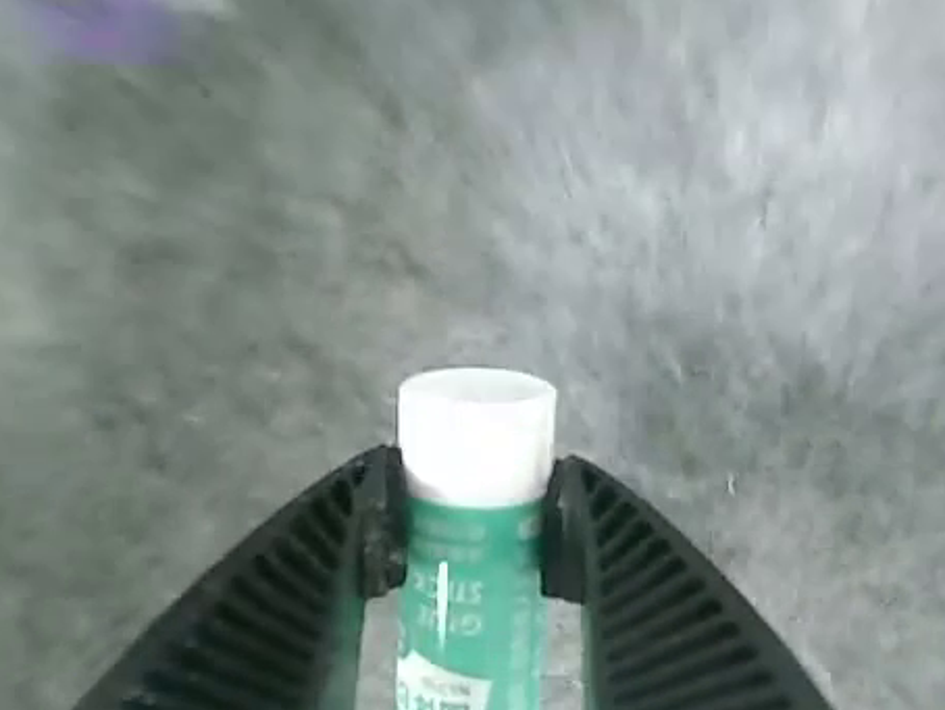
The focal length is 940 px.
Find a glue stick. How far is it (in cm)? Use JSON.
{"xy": [473, 434], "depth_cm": 11.9}
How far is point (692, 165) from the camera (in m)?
0.19
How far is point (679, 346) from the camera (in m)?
0.19
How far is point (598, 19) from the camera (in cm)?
18.4
